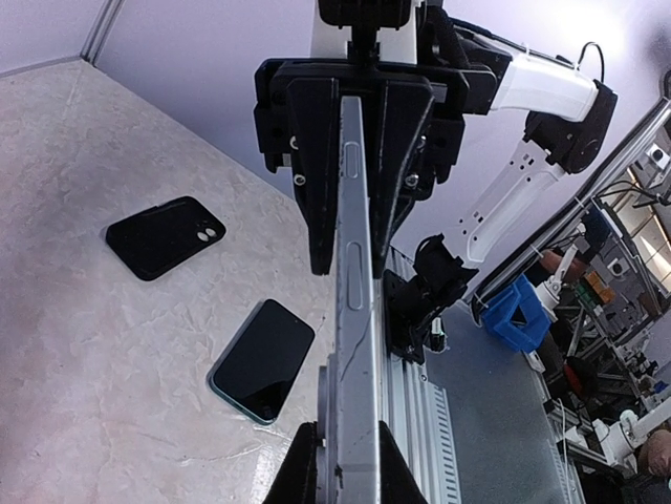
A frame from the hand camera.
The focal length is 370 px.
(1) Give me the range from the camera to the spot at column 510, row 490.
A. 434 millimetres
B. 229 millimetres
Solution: A
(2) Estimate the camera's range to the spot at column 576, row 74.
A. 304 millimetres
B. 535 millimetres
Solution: A
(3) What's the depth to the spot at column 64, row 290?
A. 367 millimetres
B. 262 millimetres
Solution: B
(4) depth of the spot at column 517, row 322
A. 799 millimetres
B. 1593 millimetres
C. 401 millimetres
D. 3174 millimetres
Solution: A
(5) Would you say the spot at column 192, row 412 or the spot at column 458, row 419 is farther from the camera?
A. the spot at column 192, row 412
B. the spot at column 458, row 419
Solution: B
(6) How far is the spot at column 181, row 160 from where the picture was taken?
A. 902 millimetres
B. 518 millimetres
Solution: B
